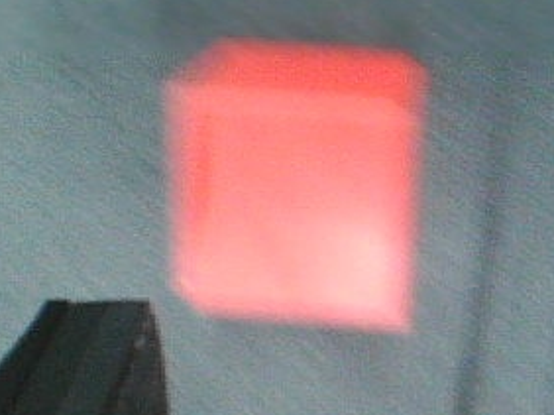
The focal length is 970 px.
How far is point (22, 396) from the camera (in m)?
0.094
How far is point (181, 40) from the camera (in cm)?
16.8
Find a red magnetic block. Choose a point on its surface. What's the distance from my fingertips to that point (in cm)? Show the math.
Where the fingertips would meet: pixel (400, 340), depth ≈ 12.0 cm
Red magnetic block: pixel (293, 140), depth ≈ 14.2 cm
Ahead = object depth − fingertip depth = 14.2 − 12.0 = 2.2 cm
Right of the fingertips ≈ -1.6 cm
Down from the fingertips ≈ -2.4 cm
Distance = √(ahead² + right² + down²) = √(2.2² + (-1.6)² + (-2.4)²) = 3.6 cm
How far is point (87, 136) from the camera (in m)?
0.174
